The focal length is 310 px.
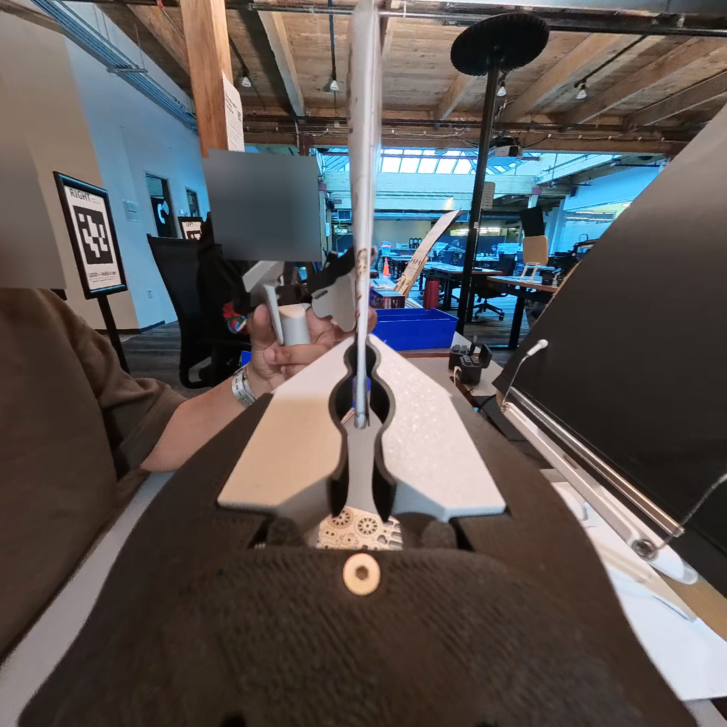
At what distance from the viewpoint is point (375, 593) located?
4.8cm

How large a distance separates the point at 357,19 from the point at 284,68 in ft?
17.230

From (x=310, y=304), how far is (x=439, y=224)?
1.325 metres

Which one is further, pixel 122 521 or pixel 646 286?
pixel 122 521

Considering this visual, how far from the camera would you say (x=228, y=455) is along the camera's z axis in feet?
0.246

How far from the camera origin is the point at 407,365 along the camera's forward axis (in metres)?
0.109

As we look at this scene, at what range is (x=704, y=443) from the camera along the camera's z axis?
0.661 ft

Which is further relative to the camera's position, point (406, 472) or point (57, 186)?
point (57, 186)

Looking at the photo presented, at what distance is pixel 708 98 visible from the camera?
4.497 m

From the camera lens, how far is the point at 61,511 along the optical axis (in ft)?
1.032

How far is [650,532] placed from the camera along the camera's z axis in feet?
0.677

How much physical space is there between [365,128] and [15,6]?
5.158 meters

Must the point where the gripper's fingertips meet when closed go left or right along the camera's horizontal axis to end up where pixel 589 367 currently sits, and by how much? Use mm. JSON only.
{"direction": "right", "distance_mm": 225}

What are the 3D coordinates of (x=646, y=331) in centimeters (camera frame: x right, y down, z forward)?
(24.9, -2.8, 26.8)

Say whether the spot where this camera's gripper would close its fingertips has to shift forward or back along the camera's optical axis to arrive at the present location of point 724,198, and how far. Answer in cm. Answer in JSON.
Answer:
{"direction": "forward", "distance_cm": 11.4}

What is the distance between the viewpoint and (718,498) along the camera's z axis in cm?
18.6

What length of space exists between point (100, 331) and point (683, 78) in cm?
872.0

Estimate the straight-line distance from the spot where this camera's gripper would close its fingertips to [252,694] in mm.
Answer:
128

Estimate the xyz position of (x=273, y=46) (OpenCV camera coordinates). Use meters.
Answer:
(-1.017, -3.565, 3.433)

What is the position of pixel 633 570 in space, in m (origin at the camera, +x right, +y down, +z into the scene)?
(0.281, 0.215, 0.317)

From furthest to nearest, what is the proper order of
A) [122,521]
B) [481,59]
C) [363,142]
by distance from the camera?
[481,59], [122,521], [363,142]

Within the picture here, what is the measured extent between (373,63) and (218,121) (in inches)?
84.34

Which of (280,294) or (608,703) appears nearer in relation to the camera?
(608,703)

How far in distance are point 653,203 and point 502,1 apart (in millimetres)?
2479

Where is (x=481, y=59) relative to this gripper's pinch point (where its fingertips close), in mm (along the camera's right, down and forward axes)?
(553, -1411, 1278)

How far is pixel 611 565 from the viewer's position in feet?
1.053

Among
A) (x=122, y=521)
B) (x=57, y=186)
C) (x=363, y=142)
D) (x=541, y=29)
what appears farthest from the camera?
(x=541, y=29)
